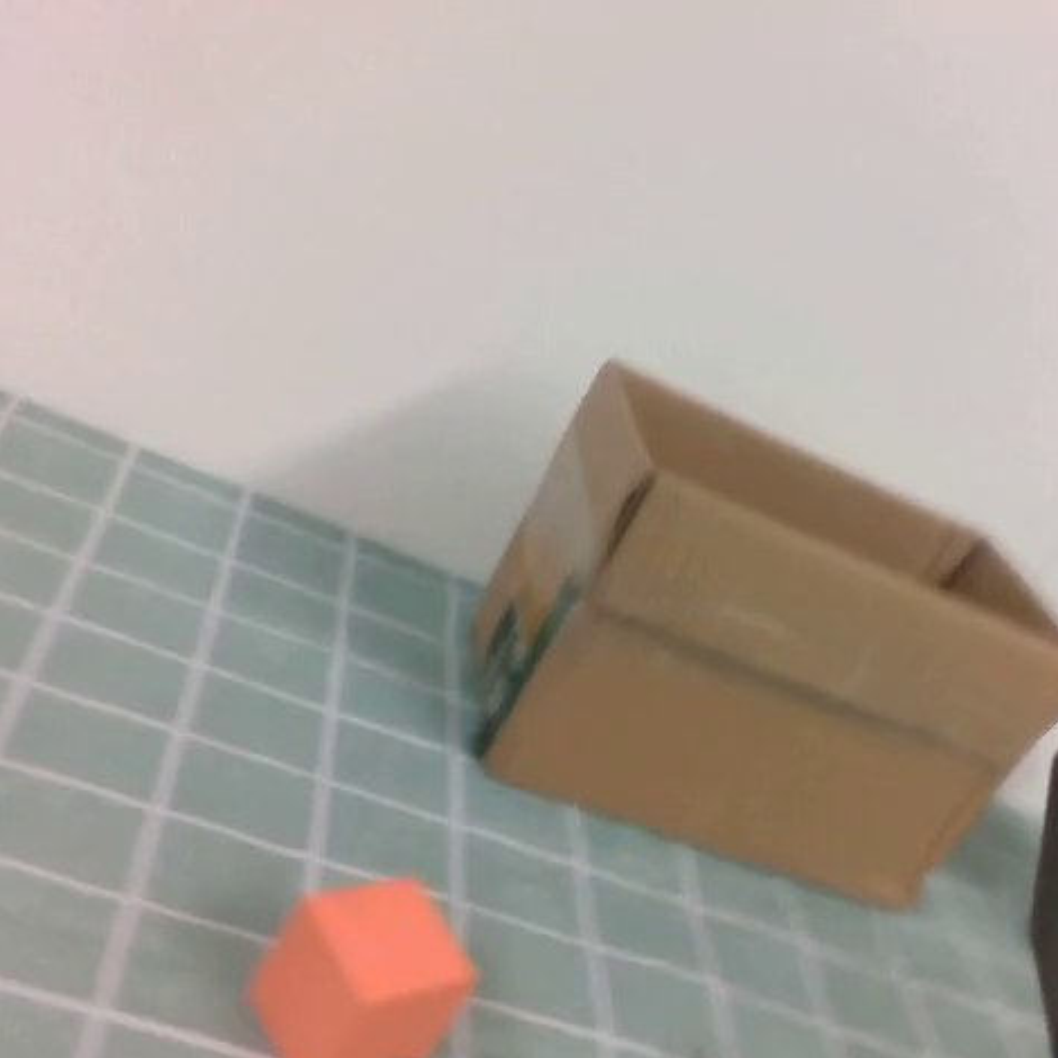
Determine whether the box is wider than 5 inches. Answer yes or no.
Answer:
yes
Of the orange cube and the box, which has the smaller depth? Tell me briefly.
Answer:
Pretty sure it's the orange cube.
